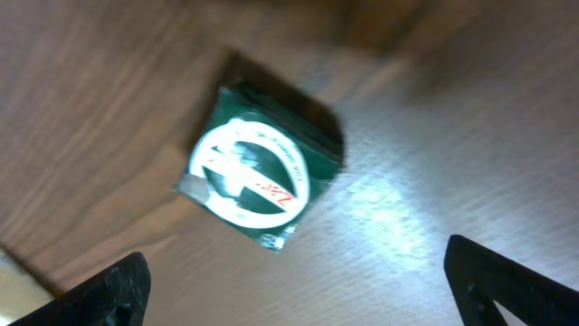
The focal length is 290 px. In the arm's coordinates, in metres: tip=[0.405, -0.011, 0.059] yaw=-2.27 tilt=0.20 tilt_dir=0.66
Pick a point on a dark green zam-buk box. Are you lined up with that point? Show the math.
Dark green zam-buk box: at (264, 167)
Where the gripper would land: (306, 200)
Error right in the image ≈ -0.020 m
Error up in the image ≈ 0.016 m
Image right, in the arm's axes = (cos(yaw), sin(yaw)) = (cos(-2.27), sin(-2.27)) = (-0.644, -0.765)
Image up, in the arm's axes = (-sin(yaw), cos(yaw)) = (0.765, -0.644)
Move = error right × image right + error up × image up = -0.020 × (-0.644, -0.765) + 0.016 × (0.765, -0.644) = (0.025, 0.005) m
Goal = tip + move = (0.405, -0.011) + (0.025, 0.005) = (0.430, -0.006) m
Distance to move = √(0.025² + 0.005²) = 0.025 m
Lined up (within 0.02 m)? 0.025 ≥ 0.02, so no
